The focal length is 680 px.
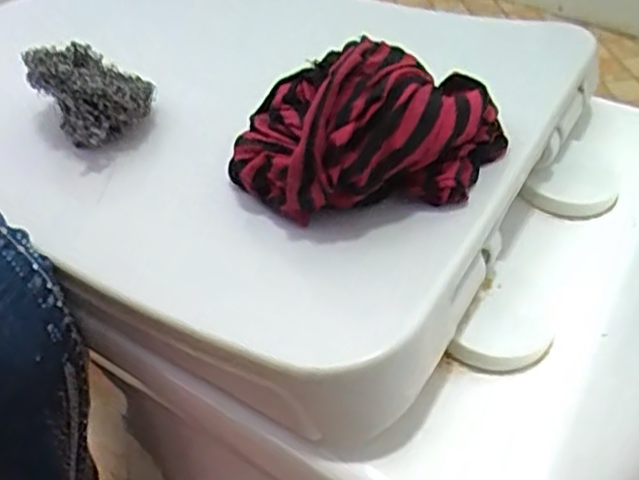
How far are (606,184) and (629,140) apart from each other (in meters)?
0.068

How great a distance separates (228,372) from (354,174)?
110 mm

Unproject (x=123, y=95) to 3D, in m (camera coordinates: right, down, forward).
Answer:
(-0.116, -0.086, 0.403)

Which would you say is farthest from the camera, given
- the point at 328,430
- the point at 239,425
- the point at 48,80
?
the point at 48,80

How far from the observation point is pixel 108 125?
1.312 ft

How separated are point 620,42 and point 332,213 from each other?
1.403 meters

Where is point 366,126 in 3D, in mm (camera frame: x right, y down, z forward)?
(22, -54, 320)

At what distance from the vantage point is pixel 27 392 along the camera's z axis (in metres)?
0.317

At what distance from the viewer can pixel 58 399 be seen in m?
0.343

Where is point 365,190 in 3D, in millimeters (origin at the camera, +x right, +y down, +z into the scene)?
(22, -24, 326)

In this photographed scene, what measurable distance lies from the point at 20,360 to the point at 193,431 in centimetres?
11.1

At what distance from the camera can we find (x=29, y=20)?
3.285ft

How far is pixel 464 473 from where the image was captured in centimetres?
34.9

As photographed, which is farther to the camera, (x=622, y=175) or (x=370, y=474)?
(x=622, y=175)

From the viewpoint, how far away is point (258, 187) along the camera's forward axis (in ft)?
1.203

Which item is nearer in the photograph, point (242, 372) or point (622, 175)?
point (242, 372)

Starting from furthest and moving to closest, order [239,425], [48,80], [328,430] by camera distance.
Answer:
[48,80], [239,425], [328,430]

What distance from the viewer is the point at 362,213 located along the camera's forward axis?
1.166 feet

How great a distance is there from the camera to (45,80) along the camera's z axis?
1.288 feet

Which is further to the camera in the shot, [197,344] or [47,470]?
[47,470]

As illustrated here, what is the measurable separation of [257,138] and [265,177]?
0.025m

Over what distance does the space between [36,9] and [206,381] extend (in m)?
0.853

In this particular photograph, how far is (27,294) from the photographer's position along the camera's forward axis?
31.3 centimetres
